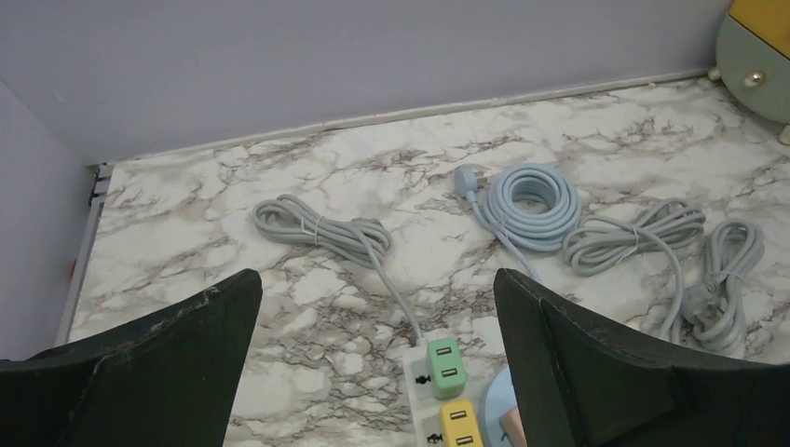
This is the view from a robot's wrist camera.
| the yellow plug forward distance from tips along the tool axis (metres) | 0.007 |
| fingertip-to-round blue socket at pixel (497, 404) lateral offset (metres; use signs: + is right) | 0.095 |
| forward fingertip travel left to the round blue socket at pixel (497, 404) (metres) | 0.027 |
| side offset from the jaws to the yellow plug (metres; positive means right) | 0.052 |
